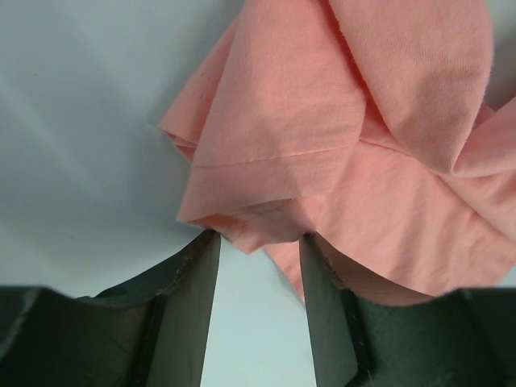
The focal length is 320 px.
### Which way must you shift to be aligned with the pink cloth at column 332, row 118: left or right? Answer in JSON.
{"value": "right"}

### I want to know how far the pink cloth is from the camera. Use metres. Round it. Answer in JSON.
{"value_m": 0.12}

